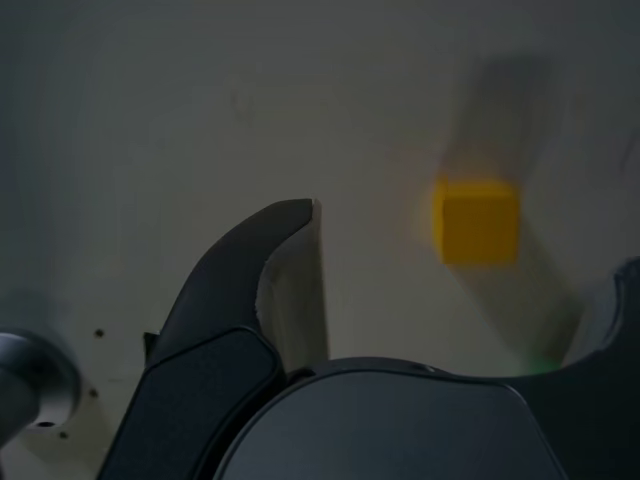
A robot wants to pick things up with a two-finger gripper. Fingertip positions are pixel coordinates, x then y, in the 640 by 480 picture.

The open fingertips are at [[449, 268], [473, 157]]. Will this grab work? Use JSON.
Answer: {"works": true}

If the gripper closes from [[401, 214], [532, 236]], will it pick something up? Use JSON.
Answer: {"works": true}

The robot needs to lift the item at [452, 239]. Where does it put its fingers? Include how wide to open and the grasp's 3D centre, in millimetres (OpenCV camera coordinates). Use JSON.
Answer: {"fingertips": [[415, 216], [521, 216]], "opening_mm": 63, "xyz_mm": [93, -15, 240]}

